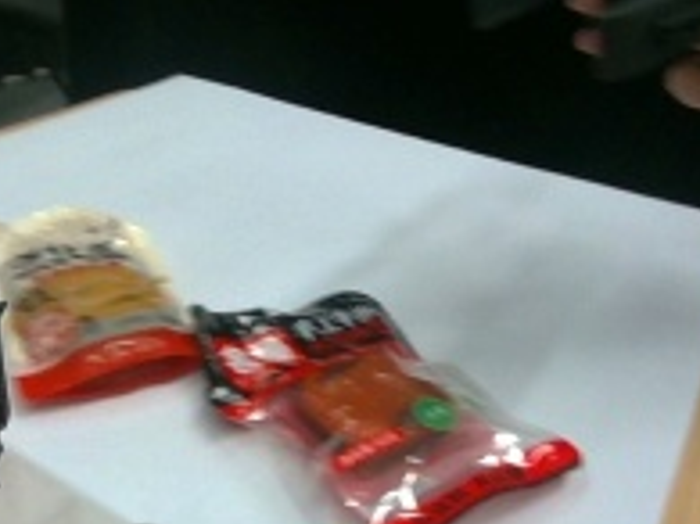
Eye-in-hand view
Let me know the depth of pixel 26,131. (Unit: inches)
23.1 inches

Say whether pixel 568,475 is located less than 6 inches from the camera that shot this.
No

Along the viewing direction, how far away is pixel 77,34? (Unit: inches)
60.5 inches

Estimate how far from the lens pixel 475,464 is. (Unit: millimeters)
297 millimeters

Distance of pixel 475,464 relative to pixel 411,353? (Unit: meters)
0.078 meters

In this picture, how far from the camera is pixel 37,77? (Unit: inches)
101.6 inches

